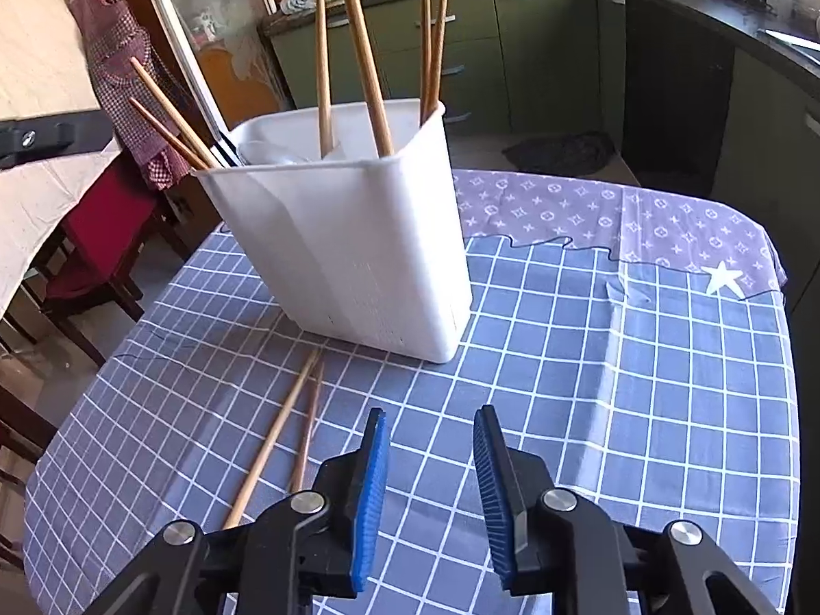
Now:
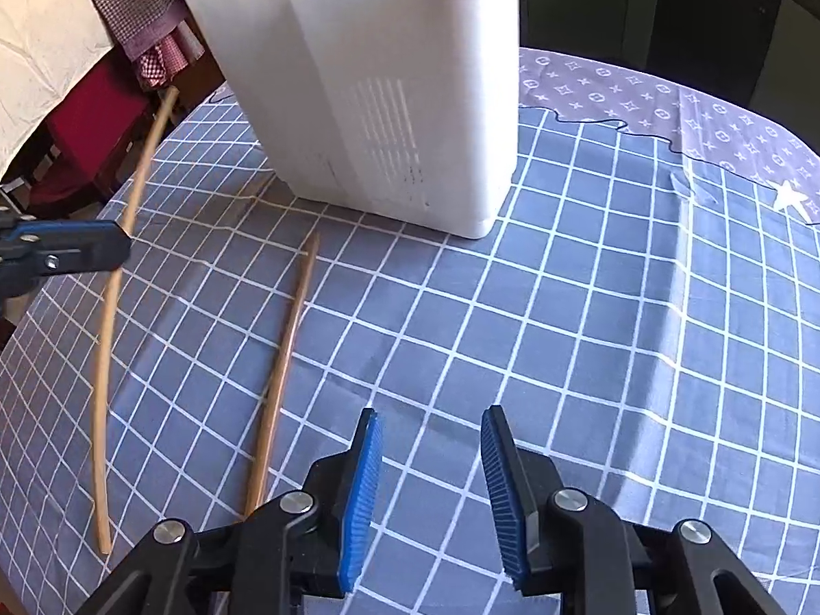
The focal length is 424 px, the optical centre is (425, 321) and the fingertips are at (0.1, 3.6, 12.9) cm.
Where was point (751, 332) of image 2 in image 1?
[675, 411]
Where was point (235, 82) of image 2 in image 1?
[247, 247]
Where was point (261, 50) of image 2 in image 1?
[265, 231]
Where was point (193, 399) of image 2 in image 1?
[232, 493]
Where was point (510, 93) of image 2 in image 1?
[455, 254]
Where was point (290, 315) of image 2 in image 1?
[304, 429]
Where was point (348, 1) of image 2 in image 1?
[324, 209]
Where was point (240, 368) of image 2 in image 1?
[269, 470]
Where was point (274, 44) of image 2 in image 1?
[274, 229]
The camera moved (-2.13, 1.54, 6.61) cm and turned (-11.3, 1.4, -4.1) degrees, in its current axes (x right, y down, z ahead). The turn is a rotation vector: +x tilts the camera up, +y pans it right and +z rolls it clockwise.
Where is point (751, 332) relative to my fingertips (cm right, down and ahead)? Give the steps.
Match in image 1: (675, 411)
Lens distortion: too large to triangulate
Depth: about 16.8 cm
Right of the camera: about 16.6 cm
Down from the camera: about 0.6 cm
From the fingertips = (right, down, depth) - fingertips = (16.6, 0.6, 16.8) - (0.1, 3.6, 12.9) = (16.5, -3.0, 3.9) cm
Between the fingers? no
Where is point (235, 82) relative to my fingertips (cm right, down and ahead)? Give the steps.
Match in image 1: (247, 247)
Lens distortion: too large to triangulate
Depth: about 16.9 cm
Right of the camera: about -9.4 cm
Down from the camera: about -11.8 cm
From the fingertips = (right, down, depth) - fingertips = (-9.4, -11.8, 16.9) - (0.1, 3.6, 12.9) = (-9.5, -15.4, 4.0) cm
Between the fingers? no
